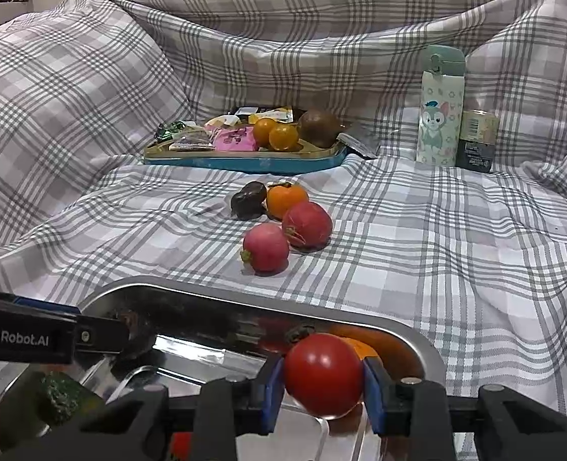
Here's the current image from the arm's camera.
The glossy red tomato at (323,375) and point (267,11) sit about 63.8 centimetres from each other.
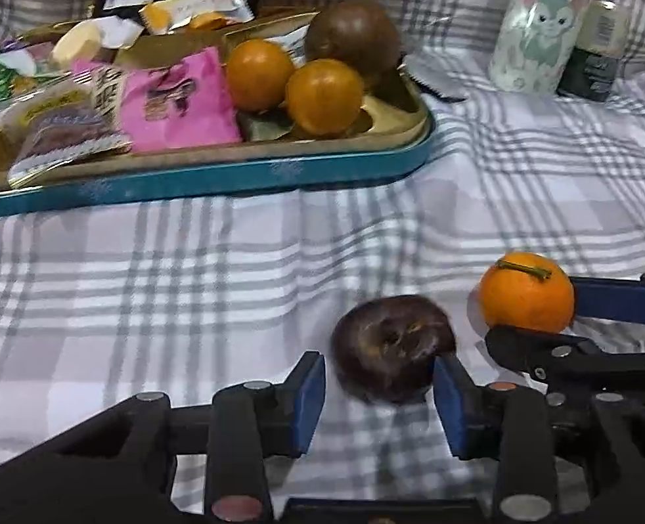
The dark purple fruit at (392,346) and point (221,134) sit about 14.1 centimetres from each other.
